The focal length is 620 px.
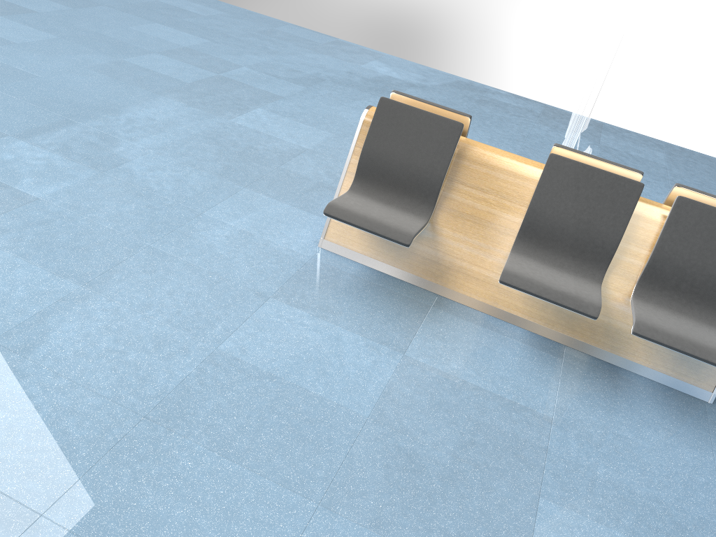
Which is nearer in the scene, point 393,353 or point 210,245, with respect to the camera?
point 393,353

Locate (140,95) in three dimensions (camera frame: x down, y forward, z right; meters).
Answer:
(-1.44, 5.15, -1.80)

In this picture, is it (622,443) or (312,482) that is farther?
(622,443)

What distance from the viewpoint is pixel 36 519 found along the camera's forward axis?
192 centimetres

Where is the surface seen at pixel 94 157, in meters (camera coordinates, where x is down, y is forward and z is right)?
(-0.72, 4.03, -1.72)

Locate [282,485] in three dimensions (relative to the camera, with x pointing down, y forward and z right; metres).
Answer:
(0.78, 2.21, -0.27)

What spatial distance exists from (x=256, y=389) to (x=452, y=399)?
88cm

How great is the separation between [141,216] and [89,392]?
4.64ft

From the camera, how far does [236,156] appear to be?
4.53 metres

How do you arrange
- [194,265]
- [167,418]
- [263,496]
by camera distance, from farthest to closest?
1. [194,265]
2. [167,418]
3. [263,496]

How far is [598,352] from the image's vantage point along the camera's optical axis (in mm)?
3319

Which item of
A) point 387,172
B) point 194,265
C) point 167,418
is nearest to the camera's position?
point 167,418

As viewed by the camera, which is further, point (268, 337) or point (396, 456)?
point (268, 337)

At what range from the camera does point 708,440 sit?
9.65 feet

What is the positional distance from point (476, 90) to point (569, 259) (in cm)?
503

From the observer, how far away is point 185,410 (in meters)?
2.41

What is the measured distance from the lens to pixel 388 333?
3110 millimetres

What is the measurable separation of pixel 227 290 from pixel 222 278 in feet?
0.34

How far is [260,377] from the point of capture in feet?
8.71

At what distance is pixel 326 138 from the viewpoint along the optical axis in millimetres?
5228

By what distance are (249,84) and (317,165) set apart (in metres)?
1.82

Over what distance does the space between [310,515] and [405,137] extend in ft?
6.78

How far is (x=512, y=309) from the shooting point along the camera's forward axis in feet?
11.2
